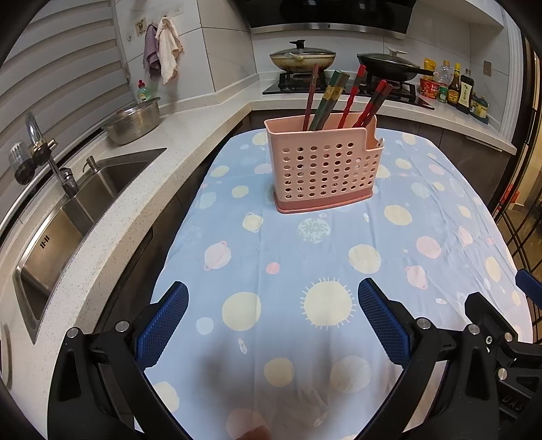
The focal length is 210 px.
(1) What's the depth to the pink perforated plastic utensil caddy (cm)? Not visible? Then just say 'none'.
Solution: 28.5
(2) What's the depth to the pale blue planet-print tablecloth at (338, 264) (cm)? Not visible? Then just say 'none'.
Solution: 27.3
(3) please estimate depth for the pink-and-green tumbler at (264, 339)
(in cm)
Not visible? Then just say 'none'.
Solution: none
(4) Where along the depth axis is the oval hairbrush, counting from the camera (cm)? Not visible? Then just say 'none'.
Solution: none
